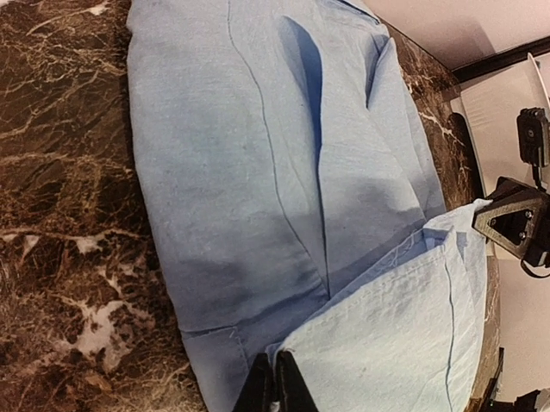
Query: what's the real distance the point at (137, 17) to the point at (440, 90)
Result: 45.2 cm
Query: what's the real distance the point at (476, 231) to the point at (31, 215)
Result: 30.8 cm
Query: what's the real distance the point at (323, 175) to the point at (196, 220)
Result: 7.1 cm
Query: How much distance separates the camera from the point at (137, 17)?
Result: 10.7 cm
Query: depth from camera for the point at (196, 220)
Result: 11.4 cm
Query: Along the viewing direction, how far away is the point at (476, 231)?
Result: 22.6 cm
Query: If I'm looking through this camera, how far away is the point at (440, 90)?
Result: 40.1 cm
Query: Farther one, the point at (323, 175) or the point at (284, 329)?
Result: the point at (323, 175)
